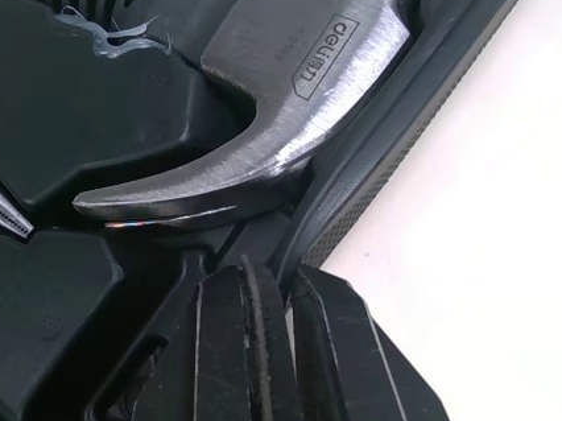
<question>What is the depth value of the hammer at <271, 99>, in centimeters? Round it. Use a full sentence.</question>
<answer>In camera coordinates, the hammer at <271, 99> has a depth of 10 centimeters.</answer>
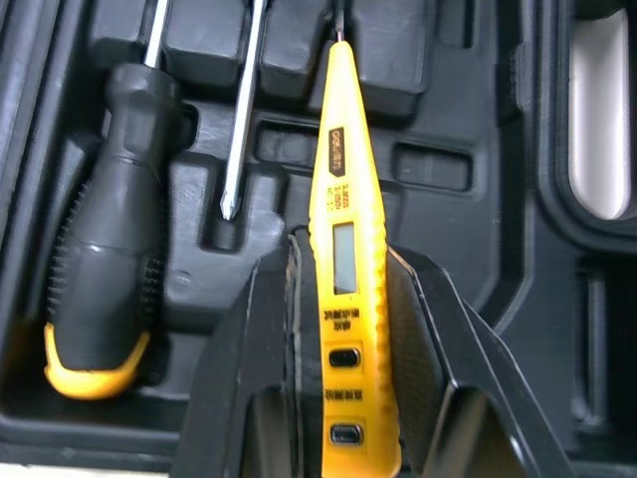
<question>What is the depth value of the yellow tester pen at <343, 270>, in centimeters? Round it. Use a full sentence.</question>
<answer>In camera coordinates, the yellow tester pen at <343, 270> has a depth of 9 centimeters.</answer>
